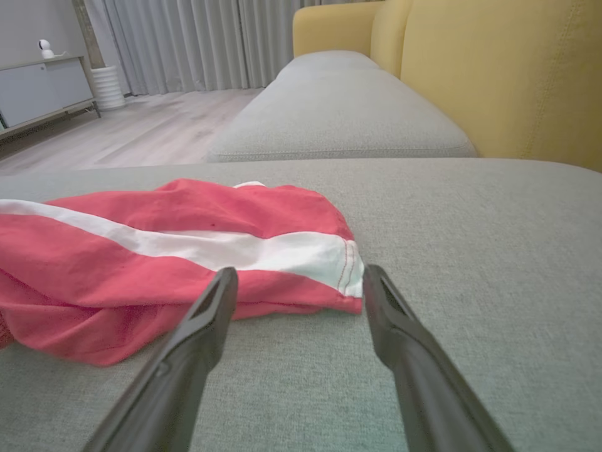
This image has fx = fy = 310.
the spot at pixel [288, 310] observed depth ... 18.4 cm
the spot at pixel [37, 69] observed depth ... 215.2 cm
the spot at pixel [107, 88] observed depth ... 298.3 cm
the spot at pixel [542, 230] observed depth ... 26.0 cm
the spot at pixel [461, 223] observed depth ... 26.9 cm
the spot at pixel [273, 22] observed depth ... 334.6 cm
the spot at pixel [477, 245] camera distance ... 24.2 cm
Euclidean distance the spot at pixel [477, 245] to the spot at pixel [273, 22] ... 378.9 cm
